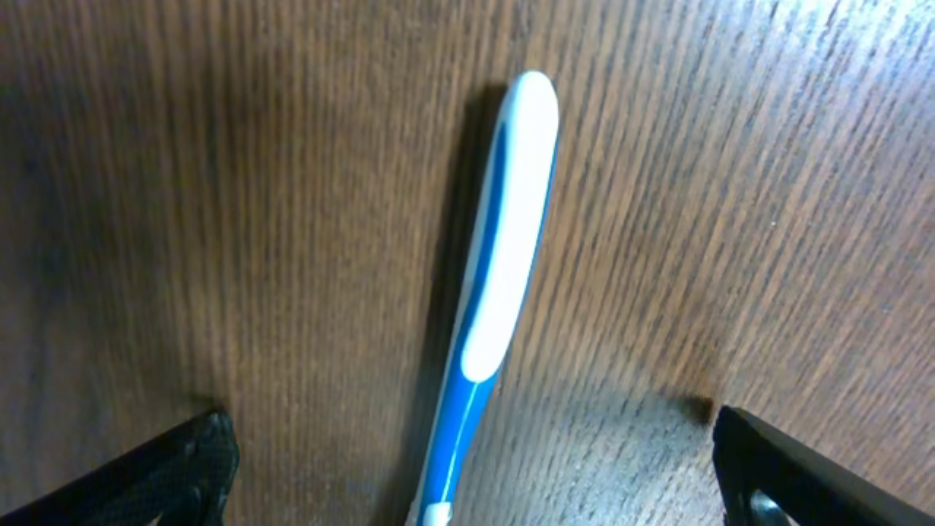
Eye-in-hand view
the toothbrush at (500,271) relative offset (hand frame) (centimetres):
right: 1, up: 4, back: 1
